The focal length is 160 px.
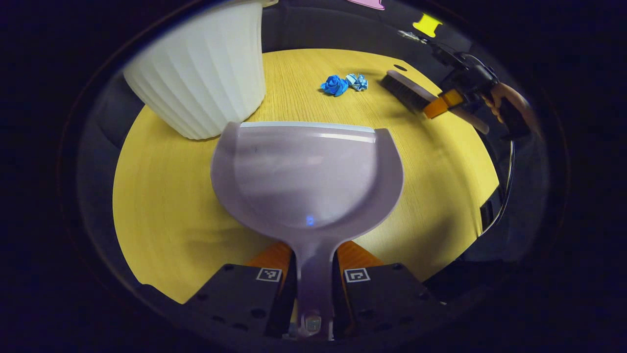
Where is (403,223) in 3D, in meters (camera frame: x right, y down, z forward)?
(0.123, 0.068, 0.179)

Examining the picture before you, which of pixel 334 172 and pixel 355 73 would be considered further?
pixel 355 73

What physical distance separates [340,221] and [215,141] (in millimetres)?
225

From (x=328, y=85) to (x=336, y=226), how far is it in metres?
0.258

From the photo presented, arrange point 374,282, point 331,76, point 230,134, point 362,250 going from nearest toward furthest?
point 374,282 → point 362,250 → point 230,134 → point 331,76

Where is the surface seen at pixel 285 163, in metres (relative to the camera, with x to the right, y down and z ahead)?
(-0.031, -0.020, 0.170)

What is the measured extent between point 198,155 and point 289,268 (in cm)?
23.0

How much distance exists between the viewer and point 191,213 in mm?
169

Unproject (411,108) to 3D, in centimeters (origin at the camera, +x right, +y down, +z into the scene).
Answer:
(21.4, -17.6, 25.9)

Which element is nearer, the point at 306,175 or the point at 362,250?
the point at 362,250

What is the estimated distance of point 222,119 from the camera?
0.591 ft

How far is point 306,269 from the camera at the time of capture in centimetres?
9.9

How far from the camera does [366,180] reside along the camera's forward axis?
0.169 m

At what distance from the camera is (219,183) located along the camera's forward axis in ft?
0.428

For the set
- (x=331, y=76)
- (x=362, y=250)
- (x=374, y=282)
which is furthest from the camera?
(x=331, y=76)

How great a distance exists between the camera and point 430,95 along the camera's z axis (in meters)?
0.203

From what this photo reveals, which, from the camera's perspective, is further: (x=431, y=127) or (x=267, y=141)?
(x=431, y=127)

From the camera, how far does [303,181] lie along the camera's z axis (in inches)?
6.54

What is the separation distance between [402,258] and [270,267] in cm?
17.7

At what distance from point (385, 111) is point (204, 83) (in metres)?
0.293

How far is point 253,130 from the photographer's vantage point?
0.559 feet

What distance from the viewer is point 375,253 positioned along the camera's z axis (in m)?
0.164

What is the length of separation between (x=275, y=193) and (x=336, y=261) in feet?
0.320
